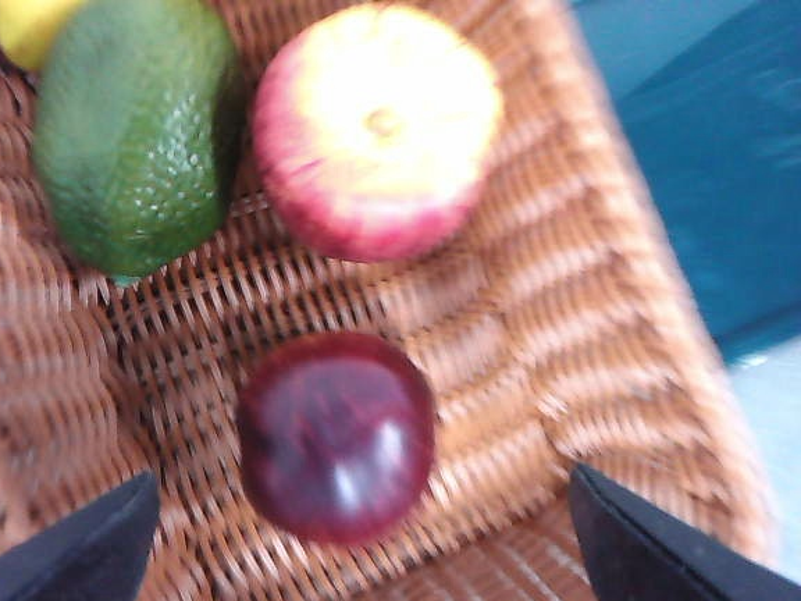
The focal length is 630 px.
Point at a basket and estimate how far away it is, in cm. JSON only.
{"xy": [495, 419], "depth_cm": 22.7}
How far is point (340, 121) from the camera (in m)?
0.16
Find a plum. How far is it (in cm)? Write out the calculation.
Pixel: (335, 436)
Edges: (336, 333), (336, 543)
Size in pixels = 543 − 333 = 210 px
Real size ≈ 5.5 cm
Distance = focal length × real size ÷ size in pixels = 630 × 5.5 ÷ 210 = 16.5 cm
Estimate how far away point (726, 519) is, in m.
0.18
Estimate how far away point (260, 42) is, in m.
0.23
